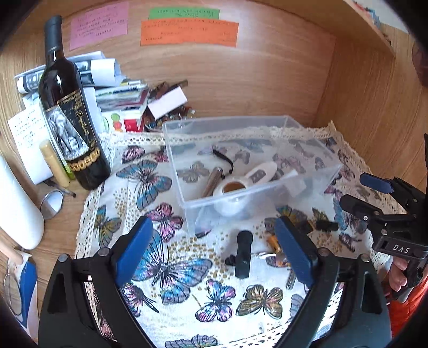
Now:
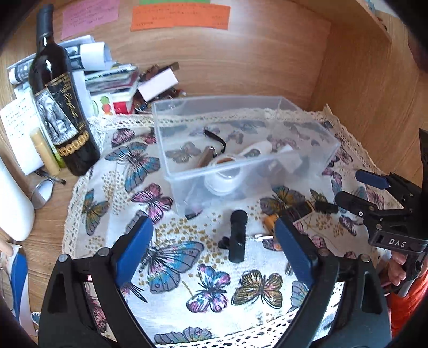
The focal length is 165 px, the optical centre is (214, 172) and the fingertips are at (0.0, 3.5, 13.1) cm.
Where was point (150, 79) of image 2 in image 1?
[160, 97]
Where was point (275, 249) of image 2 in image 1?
[277, 265]
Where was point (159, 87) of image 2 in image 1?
[169, 105]
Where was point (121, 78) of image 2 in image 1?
[132, 96]
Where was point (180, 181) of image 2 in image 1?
[191, 203]
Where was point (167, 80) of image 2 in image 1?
[177, 98]
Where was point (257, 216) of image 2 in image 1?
[261, 236]
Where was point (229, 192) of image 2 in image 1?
[236, 213]
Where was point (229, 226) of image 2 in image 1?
[235, 245]
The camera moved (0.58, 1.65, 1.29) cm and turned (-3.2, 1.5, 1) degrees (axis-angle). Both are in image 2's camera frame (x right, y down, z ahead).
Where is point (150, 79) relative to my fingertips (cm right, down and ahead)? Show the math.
In image 1: (160, 97)
Lens distortion: too large to triangulate
Depth by eye ≈ 24.6 cm
Right of the camera ≈ -11.5 cm
Down from the camera ≈ -16.9 cm
From the fingertips = (right, down, depth) − fingertips = (-11.5, -16.9, 24.6) − (0.0, 3.5, 13.1) = (-11.5, -20.4, 11.5) cm
Would closing now pinch that exact spot? no
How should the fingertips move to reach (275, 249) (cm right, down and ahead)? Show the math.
In image 1: (277, 265)
Lens distortion: too large to triangulate
Depth by eye ≈ 16.1 cm
Right of the camera ≈ 6.8 cm
Down from the camera ≈ 8.5 cm
From the fingertips = (right, down, depth) − fingertips = (6.8, 8.5, 16.1) − (0.0, 3.5, 13.1) = (6.8, 5.0, 3.0) cm
Would closing now pinch that exact spot? no
